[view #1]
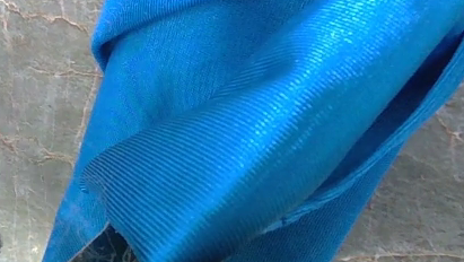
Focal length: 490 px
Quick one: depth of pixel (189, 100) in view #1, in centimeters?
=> 13.3
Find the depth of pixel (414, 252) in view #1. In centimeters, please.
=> 12.7
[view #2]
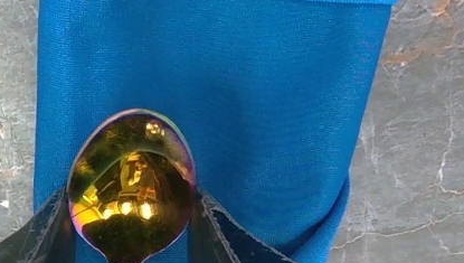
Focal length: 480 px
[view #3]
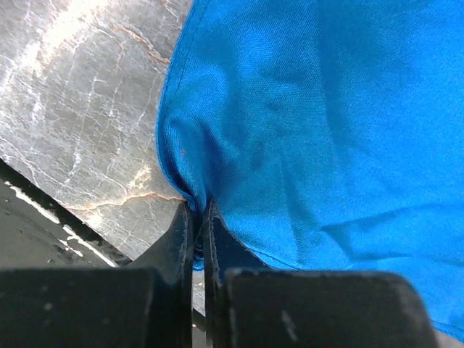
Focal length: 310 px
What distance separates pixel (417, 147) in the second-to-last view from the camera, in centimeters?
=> 16.8
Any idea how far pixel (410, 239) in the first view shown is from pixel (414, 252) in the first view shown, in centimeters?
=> 0.3
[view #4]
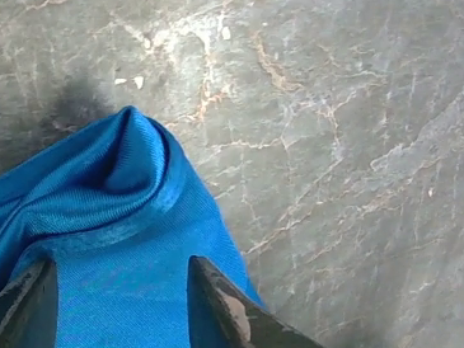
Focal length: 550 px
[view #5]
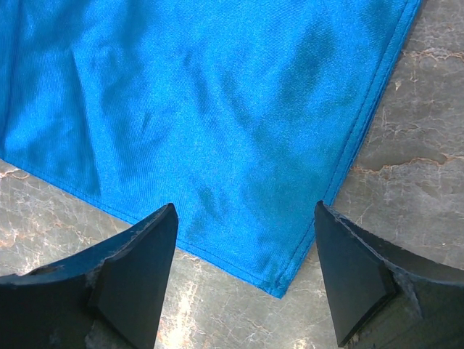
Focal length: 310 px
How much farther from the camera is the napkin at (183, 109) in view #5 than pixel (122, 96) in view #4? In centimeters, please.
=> 4.7
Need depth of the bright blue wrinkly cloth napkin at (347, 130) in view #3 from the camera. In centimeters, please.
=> 14.0
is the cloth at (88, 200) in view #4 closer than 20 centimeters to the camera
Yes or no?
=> yes
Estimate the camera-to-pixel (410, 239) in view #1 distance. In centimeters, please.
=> 12.7
